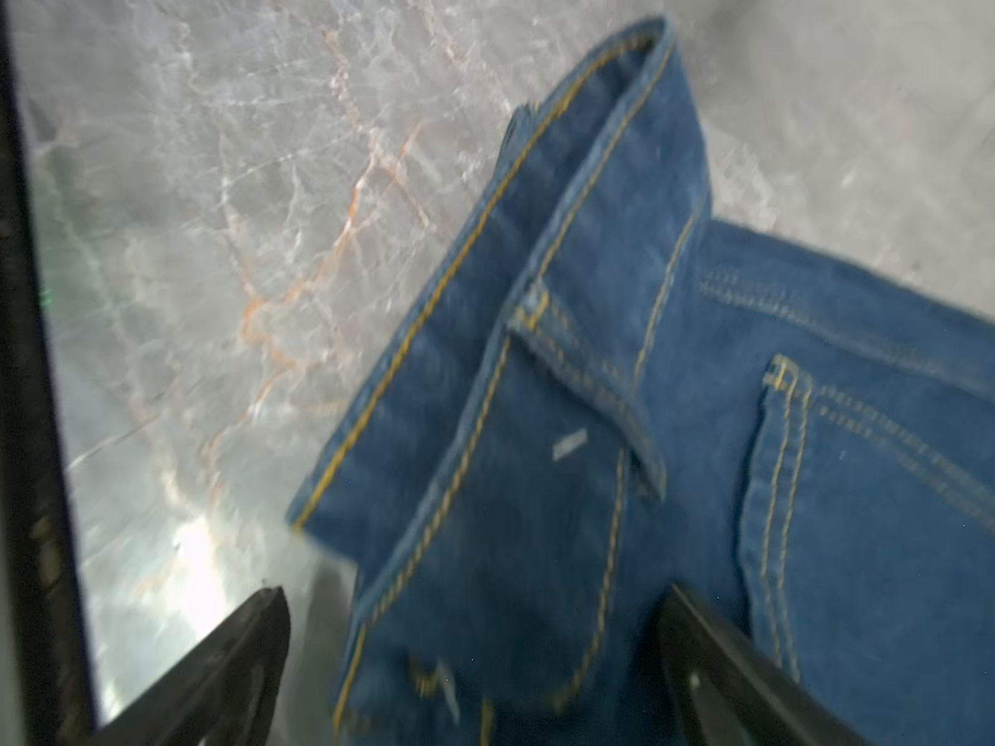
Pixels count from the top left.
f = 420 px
To bring the stitched pocket near column 912, row 599 within the gripper's grasp, should the gripper travel toward the camera image's left side?
No
To bring the denim near column 879, row 454 within the gripper's grasp, should the gripper travel toward the camera image's left side?
No
A curtain is lowered over the photo from its top edge. Which of the stitched pocket near column 912, row 599 or the denim near column 879, row 454 gets covered first?
The denim
